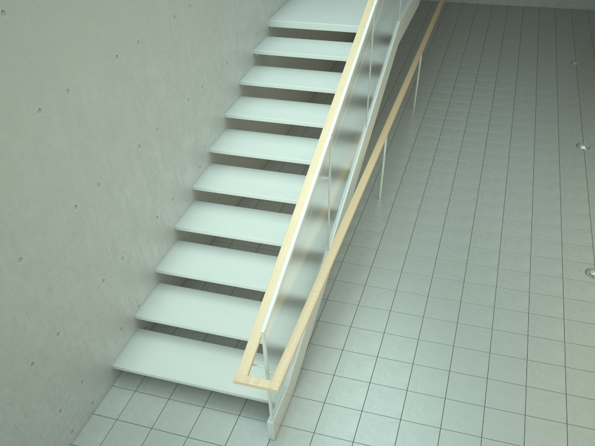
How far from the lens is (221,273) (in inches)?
197

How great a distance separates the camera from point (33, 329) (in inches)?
141

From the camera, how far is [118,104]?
441cm

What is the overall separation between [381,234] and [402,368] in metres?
2.07

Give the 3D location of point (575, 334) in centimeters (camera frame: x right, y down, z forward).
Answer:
(258, 101, 489)

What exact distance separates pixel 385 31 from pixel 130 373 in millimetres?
4190

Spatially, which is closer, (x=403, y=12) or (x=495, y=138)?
(x=403, y=12)

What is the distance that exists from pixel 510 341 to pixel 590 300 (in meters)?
1.09

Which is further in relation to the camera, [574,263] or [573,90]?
[573,90]

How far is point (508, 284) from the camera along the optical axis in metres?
5.53

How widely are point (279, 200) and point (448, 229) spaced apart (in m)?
2.14

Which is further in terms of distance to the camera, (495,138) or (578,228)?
(495,138)

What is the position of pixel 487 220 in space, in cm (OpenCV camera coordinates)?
(221, -2, 652)

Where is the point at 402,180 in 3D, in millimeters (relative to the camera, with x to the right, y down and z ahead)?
(1354, -509, 7332)

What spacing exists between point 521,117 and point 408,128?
1.73 meters

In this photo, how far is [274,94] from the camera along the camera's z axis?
7836 mm

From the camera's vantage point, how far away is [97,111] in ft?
13.7

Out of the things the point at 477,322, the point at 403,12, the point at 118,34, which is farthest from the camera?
the point at 403,12

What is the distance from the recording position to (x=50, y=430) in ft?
12.3

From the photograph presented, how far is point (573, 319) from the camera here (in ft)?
16.6

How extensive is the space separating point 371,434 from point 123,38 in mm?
3490

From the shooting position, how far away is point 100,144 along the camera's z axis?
13.8ft

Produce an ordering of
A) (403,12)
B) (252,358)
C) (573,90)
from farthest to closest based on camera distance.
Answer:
(573,90) > (403,12) > (252,358)
